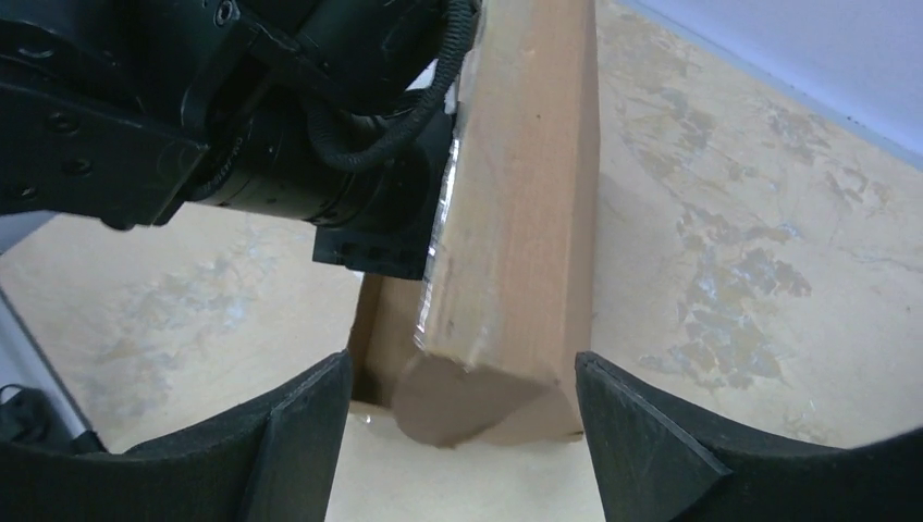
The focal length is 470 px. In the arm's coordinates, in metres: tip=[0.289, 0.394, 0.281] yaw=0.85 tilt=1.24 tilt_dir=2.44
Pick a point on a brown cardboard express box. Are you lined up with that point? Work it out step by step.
Brown cardboard express box: pixel (479, 386)
Spot straight below the gripper: (464, 351)
Error right in the picture ≈ 0.004 m
Error up in the picture ≈ -0.009 m
Picture right, in the arm's axes = (cos(yaw), sin(yaw)) = (cos(0.85), sin(0.85)) = (0.660, 0.751)
Picture up, in the arm's axes = (-sin(yaw), cos(yaw)) = (-0.751, 0.660)
Move = error right × picture right + error up × picture up = 0.004 × (0.660, 0.751) + (-0.009) × (-0.751, 0.660) = (0.009, -0.003) m
Target = tip + move = (0.289, 0.394) + (0.009, -0.003) = (0.298, 0.391) m
Length of the move = √(0.009² + (-0.003)²) = 0.009 m
Lined up (within 0.02 m)? 0.009 < 0.02, so yes
